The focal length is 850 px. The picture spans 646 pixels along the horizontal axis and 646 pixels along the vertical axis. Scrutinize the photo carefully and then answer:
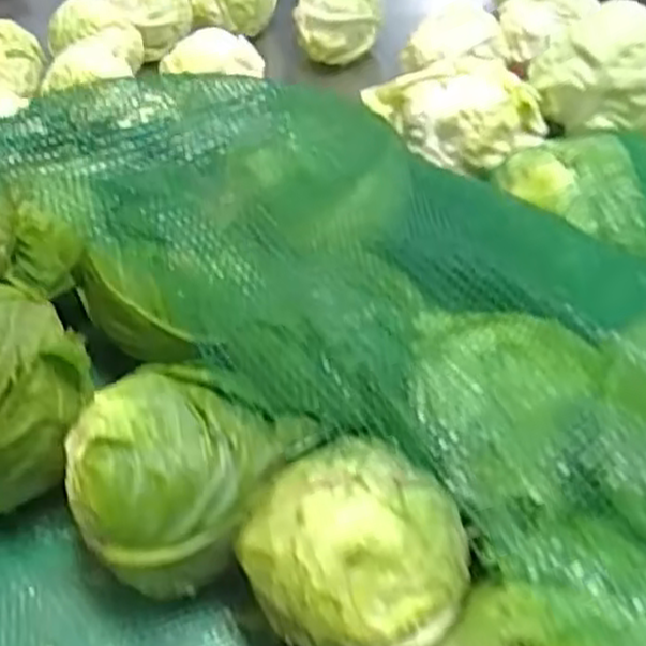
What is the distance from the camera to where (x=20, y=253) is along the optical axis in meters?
0.710

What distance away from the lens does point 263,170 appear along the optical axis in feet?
2.225

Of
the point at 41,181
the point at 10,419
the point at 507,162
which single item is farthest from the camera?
the point at 507,162

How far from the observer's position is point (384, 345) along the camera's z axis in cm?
59.1

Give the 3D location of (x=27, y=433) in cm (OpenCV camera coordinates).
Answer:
(-19.6, 7.3, 55.6)

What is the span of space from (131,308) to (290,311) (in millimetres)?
157

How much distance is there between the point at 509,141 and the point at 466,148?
0.037 m

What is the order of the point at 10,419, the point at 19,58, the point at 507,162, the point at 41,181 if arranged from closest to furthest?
the point at 10,419, the point at 41,181, the point at 507,162, the point at 19,58

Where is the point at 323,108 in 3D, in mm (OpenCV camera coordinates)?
(0, -177, 688)

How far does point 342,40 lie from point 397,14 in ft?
0.779

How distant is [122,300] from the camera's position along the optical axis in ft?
2.171

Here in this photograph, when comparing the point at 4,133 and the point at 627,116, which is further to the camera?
the point at 627,116

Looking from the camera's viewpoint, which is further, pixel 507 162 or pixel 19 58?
pixel 19 58

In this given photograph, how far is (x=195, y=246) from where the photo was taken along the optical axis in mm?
599

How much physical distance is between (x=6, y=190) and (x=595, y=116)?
1.644 ft

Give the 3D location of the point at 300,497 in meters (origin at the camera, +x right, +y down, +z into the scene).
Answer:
(-0.014, 0.102, 0.508)

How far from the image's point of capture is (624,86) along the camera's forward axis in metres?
0.715

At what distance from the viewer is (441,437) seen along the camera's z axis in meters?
0.468

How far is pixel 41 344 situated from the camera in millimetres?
571

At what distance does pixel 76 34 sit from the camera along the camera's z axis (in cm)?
101.0

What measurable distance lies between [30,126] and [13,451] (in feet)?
0.882

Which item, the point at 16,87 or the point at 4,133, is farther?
the point at 16,87

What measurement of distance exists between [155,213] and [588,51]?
417 millimetres
